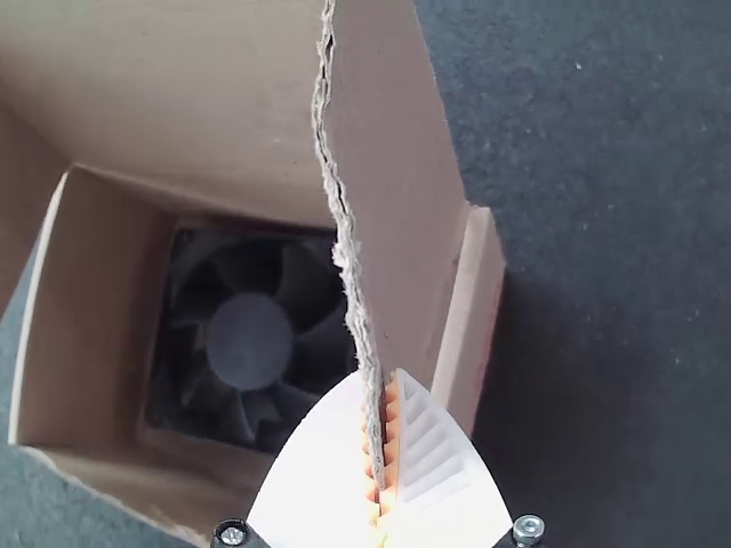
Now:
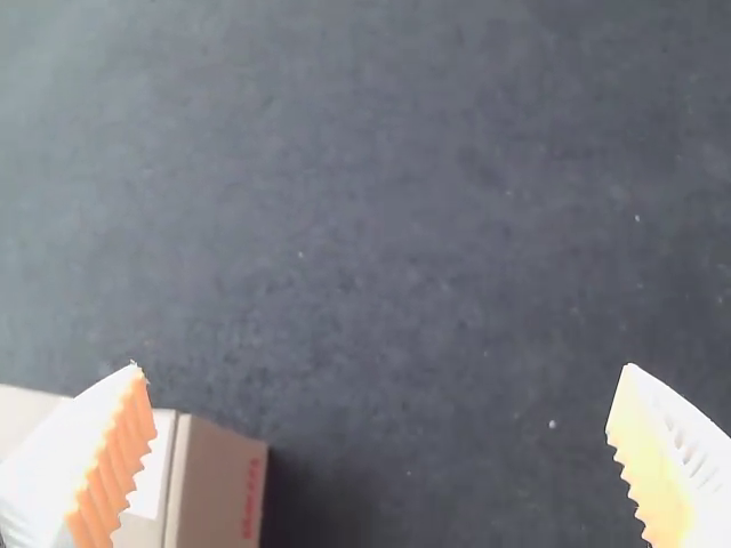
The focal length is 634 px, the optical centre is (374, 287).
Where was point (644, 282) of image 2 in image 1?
out of view
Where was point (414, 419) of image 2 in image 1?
[691, 296]
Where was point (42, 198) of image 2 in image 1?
out of view
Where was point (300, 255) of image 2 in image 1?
[578, 66]
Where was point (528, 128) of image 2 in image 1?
out of view
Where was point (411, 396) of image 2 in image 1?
[692, 268]
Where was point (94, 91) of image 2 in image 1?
out of view
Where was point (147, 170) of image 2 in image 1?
out of view
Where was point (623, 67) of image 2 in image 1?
out of view
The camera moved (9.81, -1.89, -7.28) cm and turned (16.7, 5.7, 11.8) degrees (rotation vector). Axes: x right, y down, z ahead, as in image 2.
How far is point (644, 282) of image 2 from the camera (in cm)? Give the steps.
Same point in image 1: out of view, so can't triangulate
Depth by eye ≈ 31.6 cm
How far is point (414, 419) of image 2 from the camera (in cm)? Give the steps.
Same point in image 1: (691, 296)
Lens distortion: too large to triangulate
Depth by eye ≈ 31.9 cm
